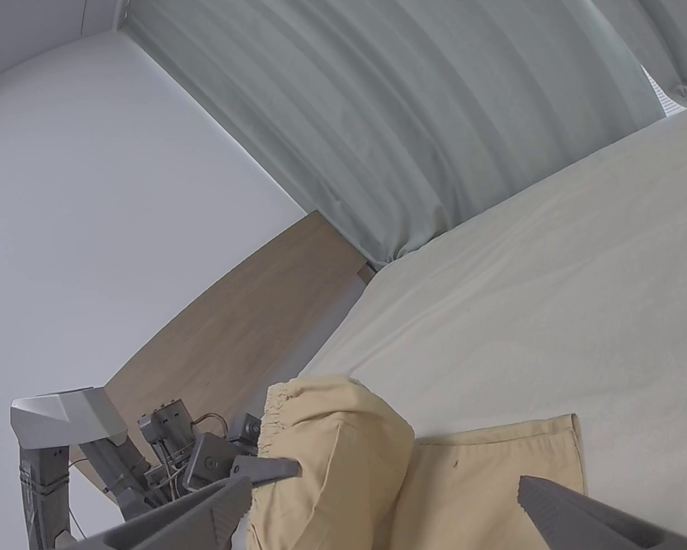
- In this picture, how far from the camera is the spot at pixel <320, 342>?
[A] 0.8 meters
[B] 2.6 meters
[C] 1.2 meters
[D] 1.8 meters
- [C]
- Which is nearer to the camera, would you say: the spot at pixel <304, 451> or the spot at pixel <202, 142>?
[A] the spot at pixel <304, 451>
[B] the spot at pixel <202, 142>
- [A]
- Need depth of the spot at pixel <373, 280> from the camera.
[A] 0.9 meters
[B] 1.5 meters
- [B]
